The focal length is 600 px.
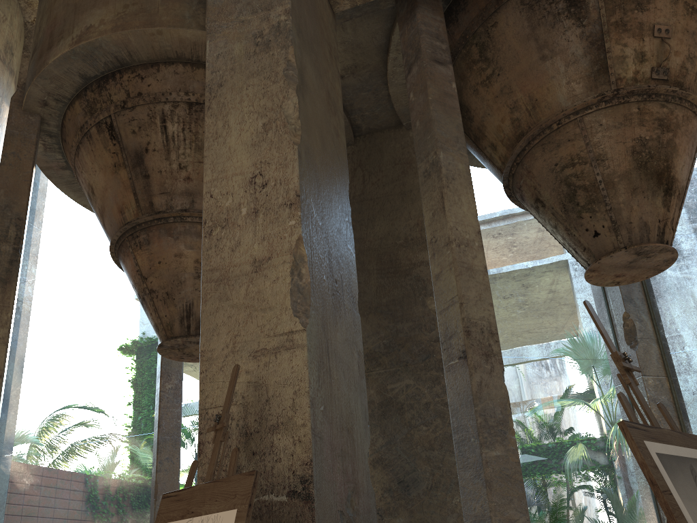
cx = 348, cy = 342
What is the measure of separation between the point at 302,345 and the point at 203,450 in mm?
734

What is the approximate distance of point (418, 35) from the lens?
5.36 m

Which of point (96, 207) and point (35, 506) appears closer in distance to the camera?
point (96, 207)

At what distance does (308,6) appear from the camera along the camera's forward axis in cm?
436

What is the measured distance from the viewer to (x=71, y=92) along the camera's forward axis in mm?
6673

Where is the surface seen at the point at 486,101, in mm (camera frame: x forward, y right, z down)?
(6022, 1388, -2421)

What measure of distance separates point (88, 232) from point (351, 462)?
23.0 meters

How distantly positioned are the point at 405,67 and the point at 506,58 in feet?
3.29

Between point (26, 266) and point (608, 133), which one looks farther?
point (26, 266)

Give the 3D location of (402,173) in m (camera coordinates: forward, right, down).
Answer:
(7.44, 0.67, -2.10)

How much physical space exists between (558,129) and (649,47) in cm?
97

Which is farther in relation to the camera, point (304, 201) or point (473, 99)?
point (473, 99)

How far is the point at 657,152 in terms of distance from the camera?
5326 millimetres

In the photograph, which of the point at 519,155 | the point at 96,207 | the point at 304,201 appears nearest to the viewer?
the point at 304,201

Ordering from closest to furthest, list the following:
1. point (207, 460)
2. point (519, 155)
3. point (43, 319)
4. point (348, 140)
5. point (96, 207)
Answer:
1. point (207, 460)
2. point (519, 155)
3. point (96, 207)
4. point (348, 140)
5. point (43, 319)

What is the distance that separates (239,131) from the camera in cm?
369

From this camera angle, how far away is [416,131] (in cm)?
522

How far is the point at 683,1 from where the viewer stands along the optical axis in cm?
525

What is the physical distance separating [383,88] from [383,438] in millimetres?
4098

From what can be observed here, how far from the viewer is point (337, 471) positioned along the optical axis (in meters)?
3.19

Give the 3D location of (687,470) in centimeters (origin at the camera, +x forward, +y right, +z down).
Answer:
(201, 114, 43)

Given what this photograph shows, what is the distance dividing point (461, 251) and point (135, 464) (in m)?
39.1

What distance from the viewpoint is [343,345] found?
3.70m
